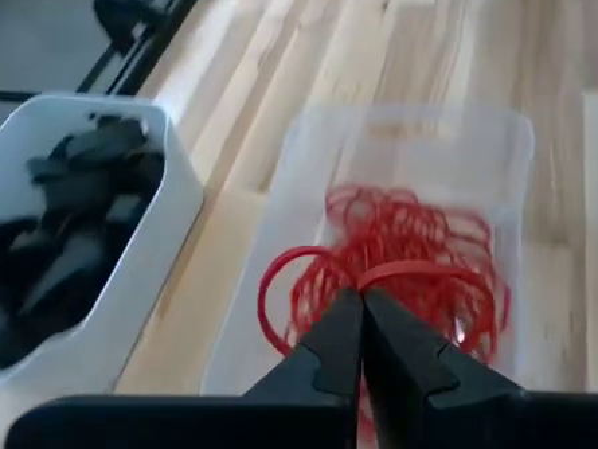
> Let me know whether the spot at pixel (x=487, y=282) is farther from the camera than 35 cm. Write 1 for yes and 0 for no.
0
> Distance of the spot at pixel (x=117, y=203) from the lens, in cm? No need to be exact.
30 cm.
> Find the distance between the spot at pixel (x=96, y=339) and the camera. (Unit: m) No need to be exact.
0.26 m.
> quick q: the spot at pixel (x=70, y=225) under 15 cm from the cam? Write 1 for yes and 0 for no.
0
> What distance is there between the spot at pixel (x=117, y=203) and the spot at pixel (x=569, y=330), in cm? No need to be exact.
29 cm.
